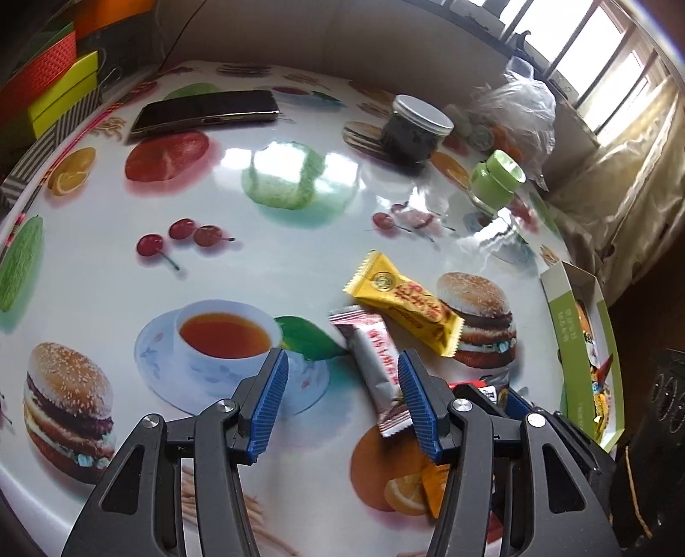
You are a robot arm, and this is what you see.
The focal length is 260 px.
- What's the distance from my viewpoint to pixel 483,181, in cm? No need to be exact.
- Seen from the camera, pixel 483,181 lies at a depth of 25 cm.
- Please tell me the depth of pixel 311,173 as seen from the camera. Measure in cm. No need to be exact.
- From the lens, pixel 311,173 is about 21 cm away.
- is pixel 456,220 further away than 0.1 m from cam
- Yes.
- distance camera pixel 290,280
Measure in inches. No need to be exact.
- From the lens, pixel 290,280 is about 6 in away.
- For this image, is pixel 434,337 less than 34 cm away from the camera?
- Yes.
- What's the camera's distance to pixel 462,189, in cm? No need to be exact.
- Pixel 462,189 has a depth from the camera of 28 cm.
